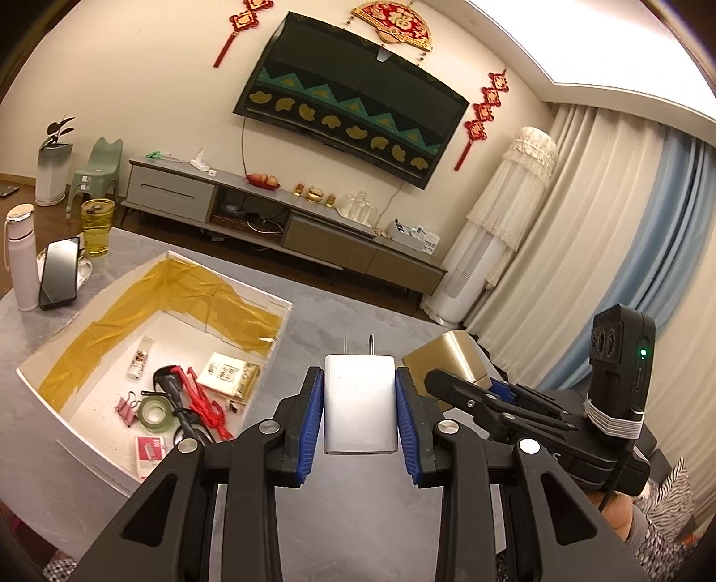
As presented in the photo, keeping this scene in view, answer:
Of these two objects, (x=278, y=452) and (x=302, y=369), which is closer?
(x=278, y=452)

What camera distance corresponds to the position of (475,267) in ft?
6.253

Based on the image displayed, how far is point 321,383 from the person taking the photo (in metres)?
0.108

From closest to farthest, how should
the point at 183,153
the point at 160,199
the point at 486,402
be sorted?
the point at 486,402
the point at 160,199
the point at 183,153

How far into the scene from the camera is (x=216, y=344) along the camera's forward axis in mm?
405

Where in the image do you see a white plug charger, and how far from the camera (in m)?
[360,405], 0.107 m

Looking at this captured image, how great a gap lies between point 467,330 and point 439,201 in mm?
1087

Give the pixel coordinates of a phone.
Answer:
(61, 273)

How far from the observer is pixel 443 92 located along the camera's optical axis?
1.425 m

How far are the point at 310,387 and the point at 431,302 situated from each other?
212.8cm

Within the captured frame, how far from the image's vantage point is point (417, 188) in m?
1.930

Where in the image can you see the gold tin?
(448, 358)

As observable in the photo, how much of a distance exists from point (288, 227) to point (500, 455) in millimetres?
1615

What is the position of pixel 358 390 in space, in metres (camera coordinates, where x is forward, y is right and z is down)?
(0.109, 0.000, 0.036)

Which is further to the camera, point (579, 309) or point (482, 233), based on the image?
point (482, 233)

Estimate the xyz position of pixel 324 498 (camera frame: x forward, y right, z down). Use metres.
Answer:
(0.276, -0.041, 0.241)

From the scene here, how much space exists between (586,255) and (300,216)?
6.269 ft

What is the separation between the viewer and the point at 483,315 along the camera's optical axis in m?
2.097

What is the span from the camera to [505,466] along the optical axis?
2.35 inches

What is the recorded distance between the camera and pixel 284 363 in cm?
45.2

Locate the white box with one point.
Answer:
(269, 358)

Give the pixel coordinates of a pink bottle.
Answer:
(23, 260)
